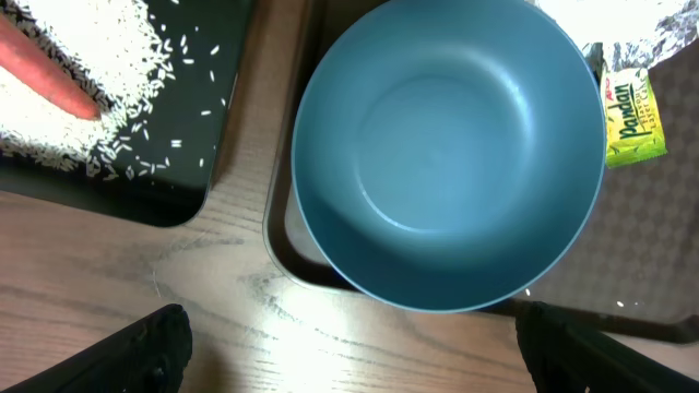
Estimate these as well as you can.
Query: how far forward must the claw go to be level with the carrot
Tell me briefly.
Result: Roughly 152 mm ahead of the tips.
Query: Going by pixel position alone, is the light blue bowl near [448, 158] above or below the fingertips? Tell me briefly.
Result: The light blue bowl near [448, 158] appears above the fingertips in the photo.
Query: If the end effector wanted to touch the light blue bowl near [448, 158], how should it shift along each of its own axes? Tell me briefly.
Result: It's 74 mm right, 21 mm down and 185 mm forward.
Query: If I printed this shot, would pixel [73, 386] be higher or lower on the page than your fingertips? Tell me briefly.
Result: In the shot, pixel [73, 386] appears lower than the fingertips.
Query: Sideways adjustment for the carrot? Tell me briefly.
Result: Should be 193 mm left.
